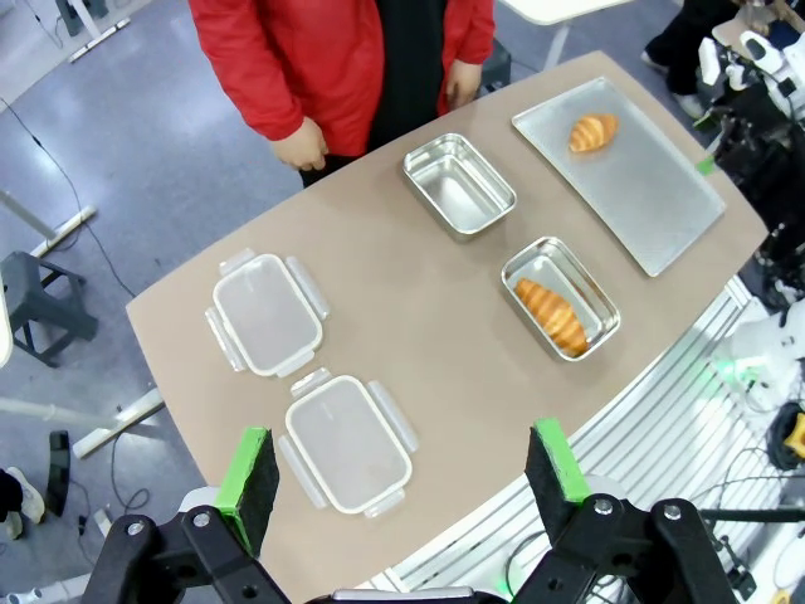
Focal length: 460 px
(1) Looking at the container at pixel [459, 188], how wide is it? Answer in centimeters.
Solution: 18.2 cm
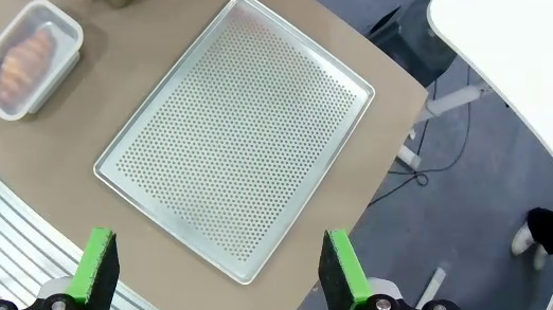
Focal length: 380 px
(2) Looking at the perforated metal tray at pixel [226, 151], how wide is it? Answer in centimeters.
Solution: 30.9 cm
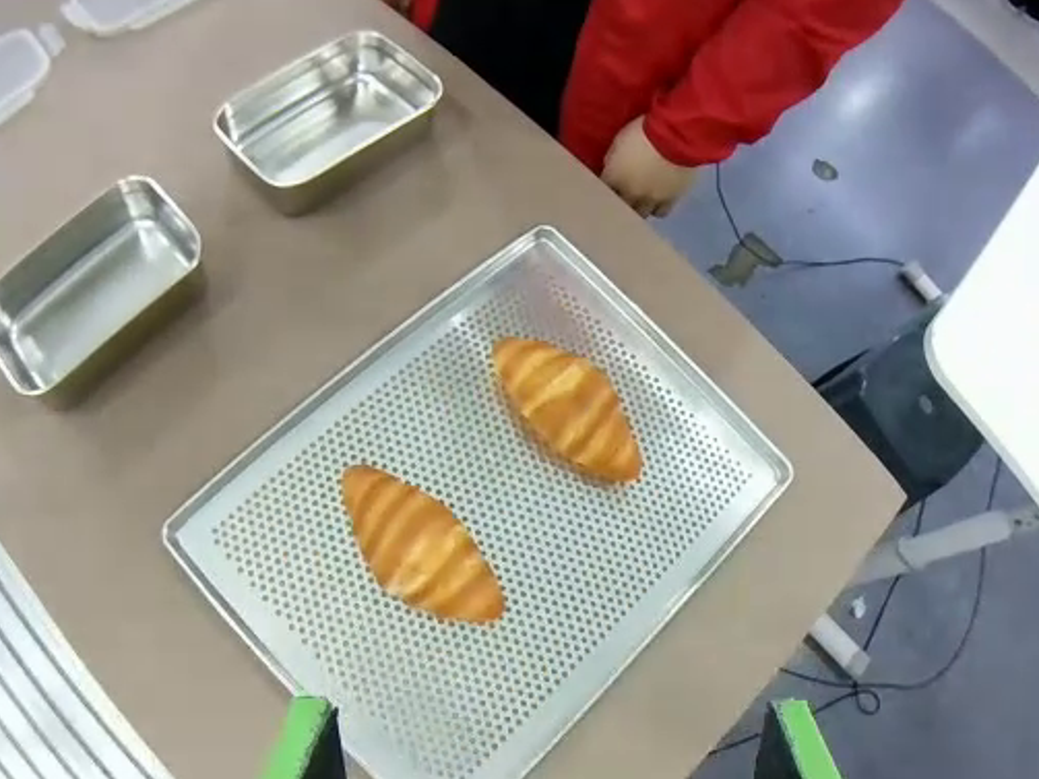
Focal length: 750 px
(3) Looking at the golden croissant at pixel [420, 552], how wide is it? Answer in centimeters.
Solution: 6.8 cm
